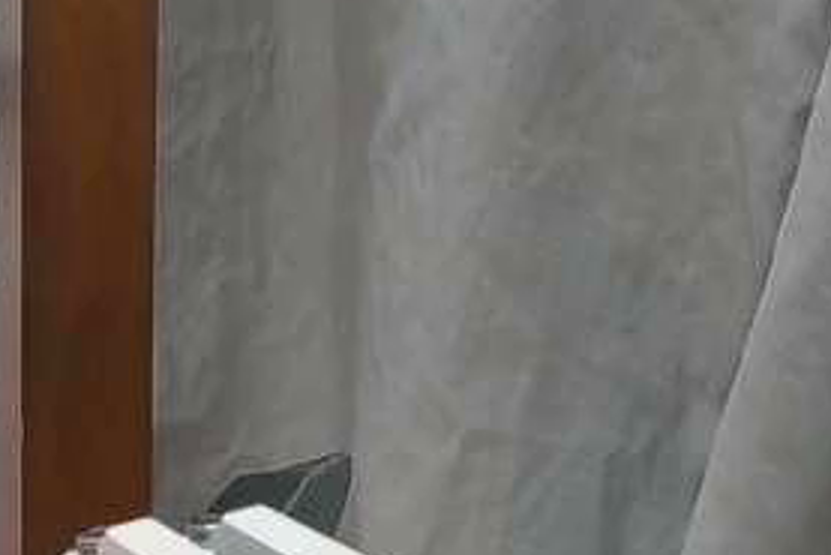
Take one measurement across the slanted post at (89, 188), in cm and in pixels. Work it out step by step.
Real size ≈ 4.0 cm
Opposite edges: (2, 187), (155, 190)
Size in the image = √((155 − 2)² + (190 − 187)²) = 153 px
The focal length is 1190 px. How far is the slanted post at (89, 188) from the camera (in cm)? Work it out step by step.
Depth = focal length × real size ÷ size in the image = 1190 × 4.0 ÷ 153 = 31.1 cm
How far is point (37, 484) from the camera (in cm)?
32.8
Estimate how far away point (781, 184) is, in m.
0.266
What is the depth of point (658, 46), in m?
0.278
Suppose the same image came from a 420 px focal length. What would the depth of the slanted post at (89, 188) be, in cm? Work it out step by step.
Depth = focal length × real size ÷ size in the image = 420 × 4.0 ÷ 153 = 11.0 cm
